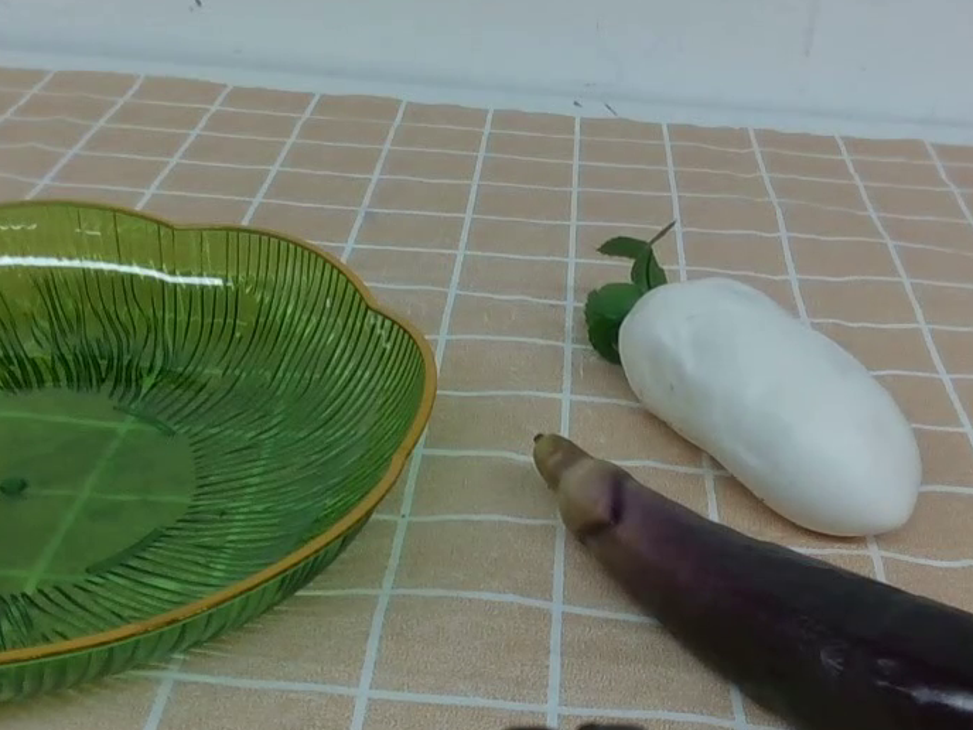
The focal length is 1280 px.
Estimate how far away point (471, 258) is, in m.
0.56
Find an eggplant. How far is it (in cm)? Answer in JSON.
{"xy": [910, 684], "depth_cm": 29.3}
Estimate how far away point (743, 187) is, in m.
0.66
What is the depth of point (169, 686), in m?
0.33
